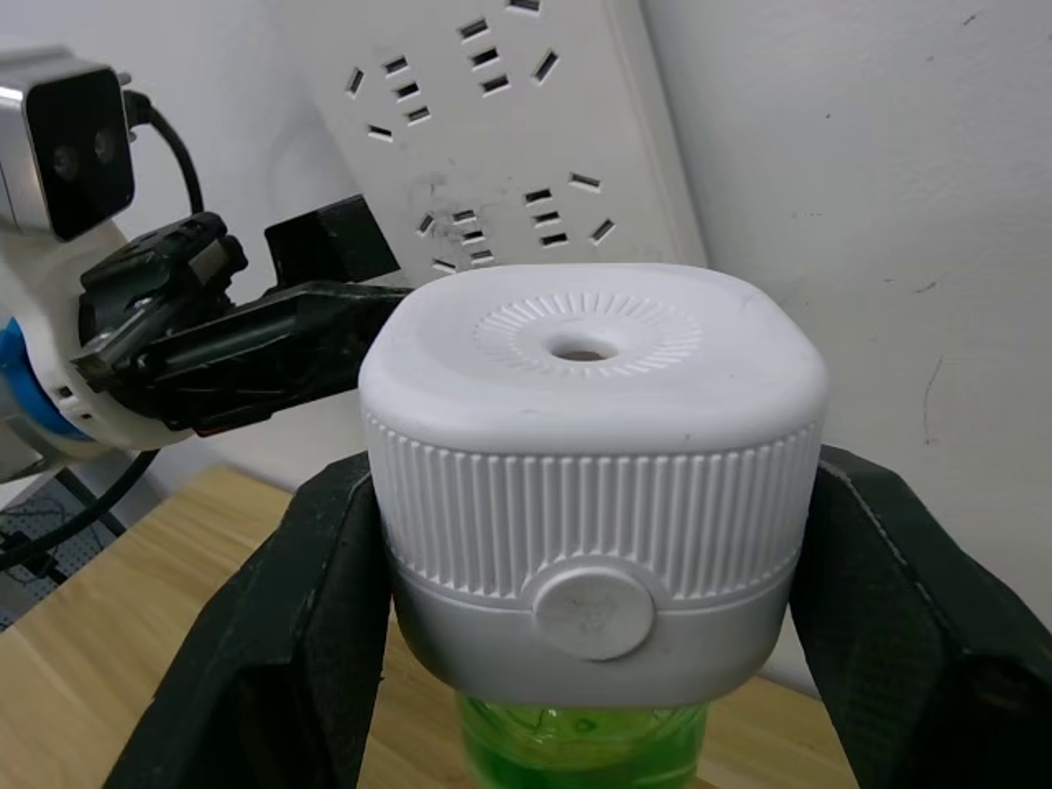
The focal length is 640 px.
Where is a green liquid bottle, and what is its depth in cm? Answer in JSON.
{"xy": [581, 733], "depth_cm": 8.5}
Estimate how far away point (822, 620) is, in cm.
7.9
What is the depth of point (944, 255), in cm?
17.5
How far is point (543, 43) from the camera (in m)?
0.160
